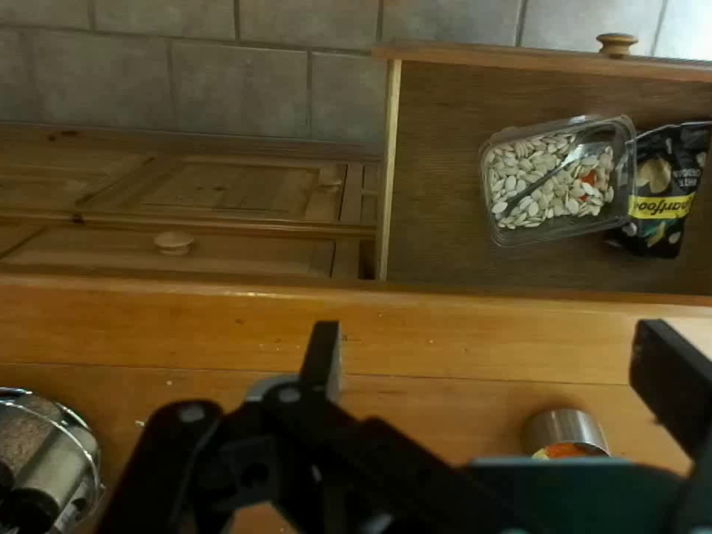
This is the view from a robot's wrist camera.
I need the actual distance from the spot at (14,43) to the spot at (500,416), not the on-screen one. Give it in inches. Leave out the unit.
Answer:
52.5
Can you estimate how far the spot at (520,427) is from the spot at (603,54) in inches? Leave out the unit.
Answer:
15.7
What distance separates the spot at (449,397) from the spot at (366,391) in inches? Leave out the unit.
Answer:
3.3
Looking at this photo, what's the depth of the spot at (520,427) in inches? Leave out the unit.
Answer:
21.5
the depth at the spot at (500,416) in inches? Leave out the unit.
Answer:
21.4
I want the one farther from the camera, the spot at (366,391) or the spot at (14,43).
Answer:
spot at (14,43)
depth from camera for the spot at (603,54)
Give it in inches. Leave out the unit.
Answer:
22.0
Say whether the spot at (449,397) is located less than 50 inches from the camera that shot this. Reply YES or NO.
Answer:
YES
